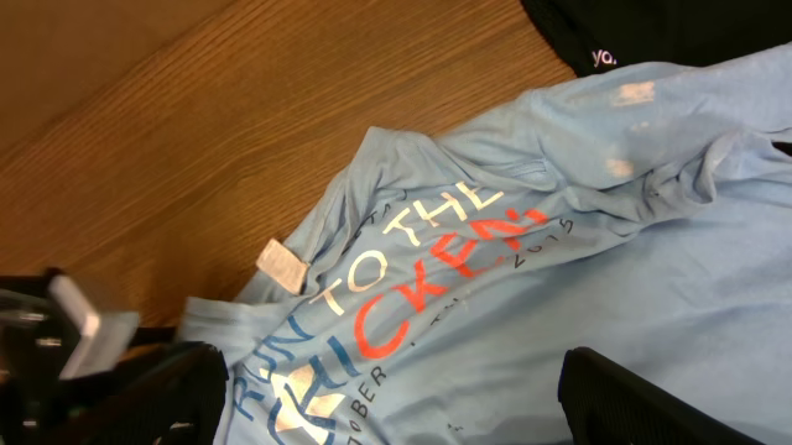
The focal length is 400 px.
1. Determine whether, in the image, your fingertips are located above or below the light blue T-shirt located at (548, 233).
below
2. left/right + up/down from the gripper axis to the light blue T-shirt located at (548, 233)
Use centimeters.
right 11.2 cm and down 5.8 cm
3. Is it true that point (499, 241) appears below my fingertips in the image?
no
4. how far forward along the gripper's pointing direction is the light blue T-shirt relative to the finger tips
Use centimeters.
19.0 cm
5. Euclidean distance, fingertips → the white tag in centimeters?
25.8 cm
